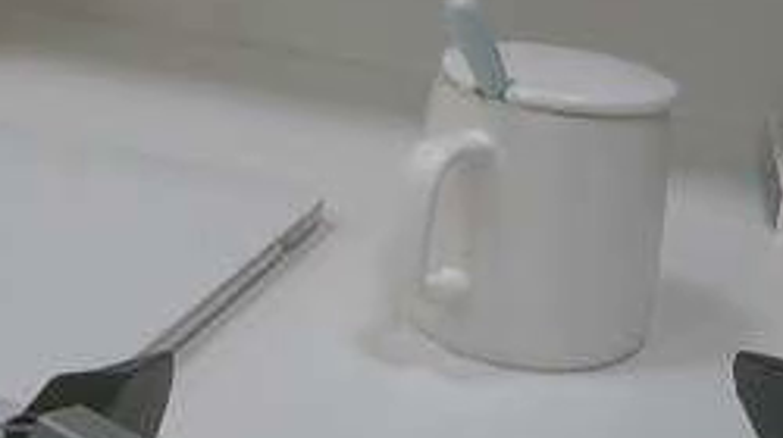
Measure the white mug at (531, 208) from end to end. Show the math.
Physical size ≈ 11.3 cm
Edge pixels: (507, 365), (556, 47)
Size in the image = √((556 − 507)² + (365 − 47)²) = 322 px
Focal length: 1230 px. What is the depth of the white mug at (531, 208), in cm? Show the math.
Depth = focal length × physical size / size in the image = 1230 × 11.3 / 322 = 43.2 cm
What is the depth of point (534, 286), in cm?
40.7
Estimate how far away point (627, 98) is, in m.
0.400
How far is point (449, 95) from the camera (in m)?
0.420
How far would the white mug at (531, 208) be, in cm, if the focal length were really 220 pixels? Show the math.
Depth = focal length × physical size / size in the image = 220 × 11.3 / 322 = 7.7 cm
